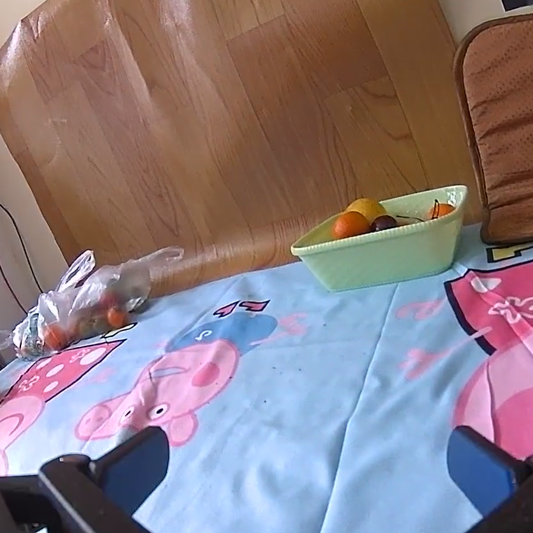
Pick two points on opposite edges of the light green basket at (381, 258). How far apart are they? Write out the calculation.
True size ≈ 15.7 cm
Edge pixels: (302, 261), (462, 225)
Size in the image = √((462 − 302)² + (261 − 225)²) = 164 px
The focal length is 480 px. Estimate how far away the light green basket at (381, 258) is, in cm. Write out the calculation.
Distance = focal length × true size / size in the image = 480 × 15.7 / 164 = 46.0 cm
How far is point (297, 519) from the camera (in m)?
0.225
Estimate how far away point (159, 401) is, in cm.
39.5
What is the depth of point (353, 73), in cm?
52.2
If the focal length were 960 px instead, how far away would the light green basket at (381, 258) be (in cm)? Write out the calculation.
Distance = focal length × true size / size in the image = 960 × 15.7 / 164 = 91.9 cm
